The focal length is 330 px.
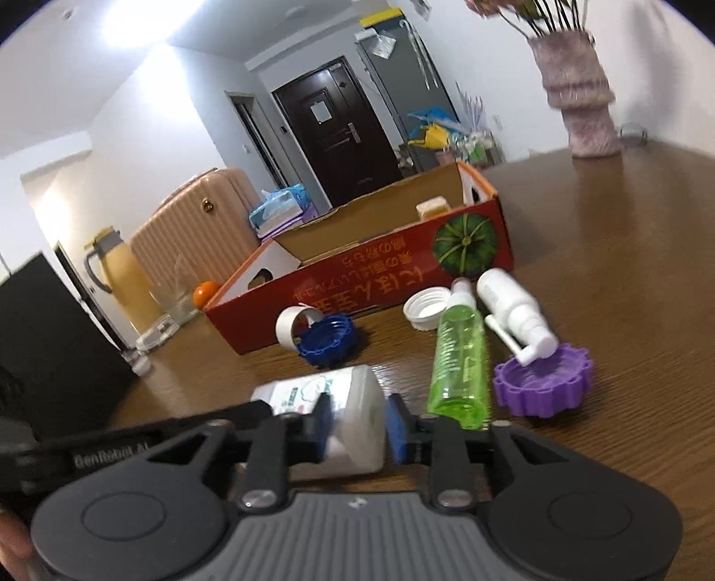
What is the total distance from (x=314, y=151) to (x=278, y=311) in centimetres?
461.2

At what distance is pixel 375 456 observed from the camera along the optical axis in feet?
0.515

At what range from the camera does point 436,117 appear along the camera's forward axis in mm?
2193

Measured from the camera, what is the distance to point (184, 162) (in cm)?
241.0

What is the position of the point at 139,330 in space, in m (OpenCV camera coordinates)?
(-0.570, 0.020, 0.725)

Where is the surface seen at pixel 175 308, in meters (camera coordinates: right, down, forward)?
(-0.389, -0.029, 0.624)

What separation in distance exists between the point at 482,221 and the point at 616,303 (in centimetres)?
12.6

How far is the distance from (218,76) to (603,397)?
4012 mm

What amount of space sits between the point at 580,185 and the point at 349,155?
4440mm

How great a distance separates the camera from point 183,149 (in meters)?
2.351

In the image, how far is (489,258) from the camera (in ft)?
0.882

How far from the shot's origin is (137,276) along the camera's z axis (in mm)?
700

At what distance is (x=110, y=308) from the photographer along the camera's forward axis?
3.034 metres

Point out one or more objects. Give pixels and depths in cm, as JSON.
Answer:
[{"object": "purple lid", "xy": [544, 380], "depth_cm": 14.4}, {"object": "blue lid", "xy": [331, 340], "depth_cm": 28.8}, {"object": "green spray bottle", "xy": [460, 358], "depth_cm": 18.0}, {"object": "white cap", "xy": [424, 309], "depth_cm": 26.8}, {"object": "white spray bottle", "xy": [513, 309], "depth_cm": 18.9}]

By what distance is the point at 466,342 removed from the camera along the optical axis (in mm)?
188

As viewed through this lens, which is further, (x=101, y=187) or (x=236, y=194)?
(x=101, y=187)

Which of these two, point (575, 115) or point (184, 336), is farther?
point (184, 336)

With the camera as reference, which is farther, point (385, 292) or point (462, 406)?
point (385, 292)
